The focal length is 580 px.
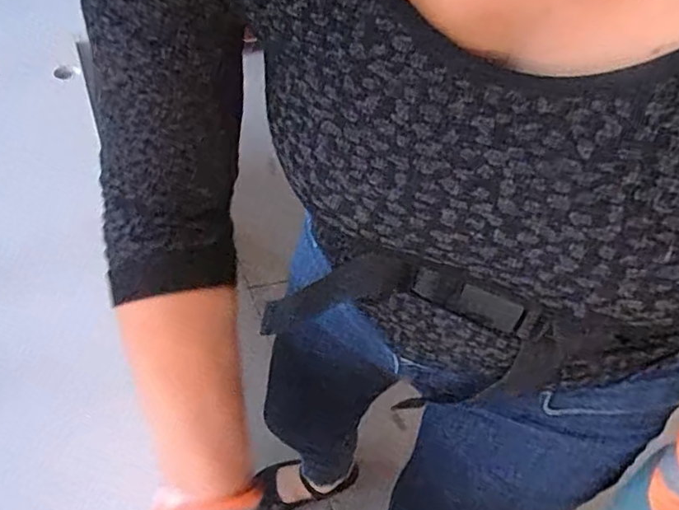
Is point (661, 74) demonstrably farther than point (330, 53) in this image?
No

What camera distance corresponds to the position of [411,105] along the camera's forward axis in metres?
0.240

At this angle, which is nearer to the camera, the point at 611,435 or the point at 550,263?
the point at 550,263

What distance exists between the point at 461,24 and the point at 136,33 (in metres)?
0.146

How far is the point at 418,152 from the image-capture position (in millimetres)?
253

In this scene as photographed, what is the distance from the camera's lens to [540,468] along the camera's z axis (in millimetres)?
557

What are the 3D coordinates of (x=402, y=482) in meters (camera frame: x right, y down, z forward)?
(0.077, 0.299, 0.788)

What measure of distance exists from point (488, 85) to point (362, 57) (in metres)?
0.048

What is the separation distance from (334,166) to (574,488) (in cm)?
44.7

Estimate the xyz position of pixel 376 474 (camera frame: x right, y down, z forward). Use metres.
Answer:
(0.069, 0.473, 1.280)

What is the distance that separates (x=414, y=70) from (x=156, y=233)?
0.198m

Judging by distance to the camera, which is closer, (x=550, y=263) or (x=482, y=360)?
(x=550, y=263)

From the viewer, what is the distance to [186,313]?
14.33 inches

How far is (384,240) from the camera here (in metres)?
0.298

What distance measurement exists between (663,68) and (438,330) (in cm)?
24.9

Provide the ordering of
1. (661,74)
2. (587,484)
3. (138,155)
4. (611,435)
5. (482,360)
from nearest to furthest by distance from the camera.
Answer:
(661,74)
(138,155)
(482,360)
(611,435)
(587,484)

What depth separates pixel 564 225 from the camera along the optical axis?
247mm

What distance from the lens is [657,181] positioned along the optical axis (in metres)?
0.224

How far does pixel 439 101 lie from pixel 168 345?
0.222 m

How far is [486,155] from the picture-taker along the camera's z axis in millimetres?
241

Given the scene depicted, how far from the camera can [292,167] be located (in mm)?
301

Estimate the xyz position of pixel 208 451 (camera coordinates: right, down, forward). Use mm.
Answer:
(-83, 123, 354)

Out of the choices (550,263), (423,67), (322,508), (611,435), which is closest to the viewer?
(423,67)
